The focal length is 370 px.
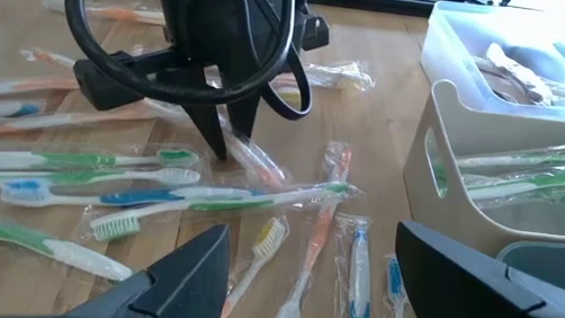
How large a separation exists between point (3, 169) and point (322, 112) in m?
0.270

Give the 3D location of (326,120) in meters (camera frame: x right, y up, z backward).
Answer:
(0.043, 0.037, -0.357)

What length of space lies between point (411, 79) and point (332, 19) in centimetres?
14.8

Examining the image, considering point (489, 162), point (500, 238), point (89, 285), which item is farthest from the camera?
point (489, 162)

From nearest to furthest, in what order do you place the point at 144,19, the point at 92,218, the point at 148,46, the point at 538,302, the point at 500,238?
the point at 538,302, the point at 500,238, the point at 92,218, the point at 148,46, the point at 144,19

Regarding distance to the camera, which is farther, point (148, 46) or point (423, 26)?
point (423, 26)

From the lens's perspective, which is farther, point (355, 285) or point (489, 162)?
point (489, 162)

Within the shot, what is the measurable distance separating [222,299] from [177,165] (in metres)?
0.211

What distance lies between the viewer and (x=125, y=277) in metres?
0.226

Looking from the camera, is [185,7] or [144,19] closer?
[185,7]

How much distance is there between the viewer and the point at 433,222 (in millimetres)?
248

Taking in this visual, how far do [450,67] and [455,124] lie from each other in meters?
0.102

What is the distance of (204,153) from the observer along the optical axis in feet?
1.007

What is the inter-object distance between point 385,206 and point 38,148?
283 millimetres

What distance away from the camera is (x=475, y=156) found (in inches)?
11.99

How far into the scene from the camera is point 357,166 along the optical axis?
0.320 m

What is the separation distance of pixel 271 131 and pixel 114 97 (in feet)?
0.492

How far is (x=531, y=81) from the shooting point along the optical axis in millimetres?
315

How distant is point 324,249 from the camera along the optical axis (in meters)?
0.260

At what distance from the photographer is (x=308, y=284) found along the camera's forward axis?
0.787 ft

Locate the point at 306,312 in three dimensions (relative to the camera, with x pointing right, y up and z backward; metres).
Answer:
(0.015, -0.097, -0.228)

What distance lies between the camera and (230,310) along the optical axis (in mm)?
223

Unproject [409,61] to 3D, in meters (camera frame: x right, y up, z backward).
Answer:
(0.155, 0.119, -0.452)
